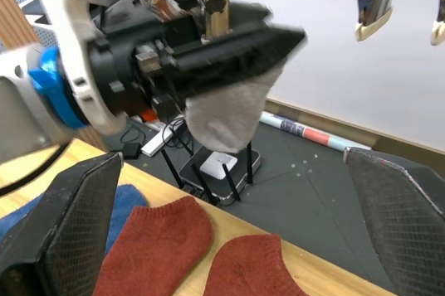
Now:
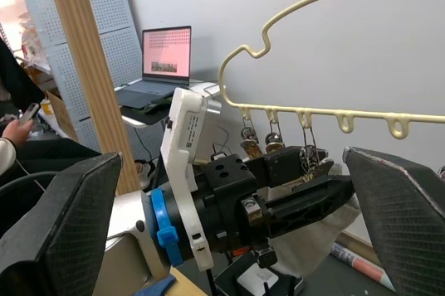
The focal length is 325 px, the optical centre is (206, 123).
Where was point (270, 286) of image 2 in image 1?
[229, 167]
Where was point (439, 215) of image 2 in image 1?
on the gripper
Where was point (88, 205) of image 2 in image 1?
on the gripper
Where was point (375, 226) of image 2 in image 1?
on the gripper
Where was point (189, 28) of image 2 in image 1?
out of view
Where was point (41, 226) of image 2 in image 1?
on the gripper
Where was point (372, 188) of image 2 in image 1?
on the gripper
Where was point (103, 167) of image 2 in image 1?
on the gripper
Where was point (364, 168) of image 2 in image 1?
on the gripper
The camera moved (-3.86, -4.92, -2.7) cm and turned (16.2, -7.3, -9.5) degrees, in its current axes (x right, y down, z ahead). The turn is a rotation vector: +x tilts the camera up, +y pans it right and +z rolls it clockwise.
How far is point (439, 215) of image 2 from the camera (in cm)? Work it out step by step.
Match in image 1: it moves with the camera, so can't triangulate
Depth by eye ≈ 6.5 cm
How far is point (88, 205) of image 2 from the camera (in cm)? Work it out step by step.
Match in image 1: it moves with the camera, so can't triangulate
Depth by eye ≈ 7.8 cm
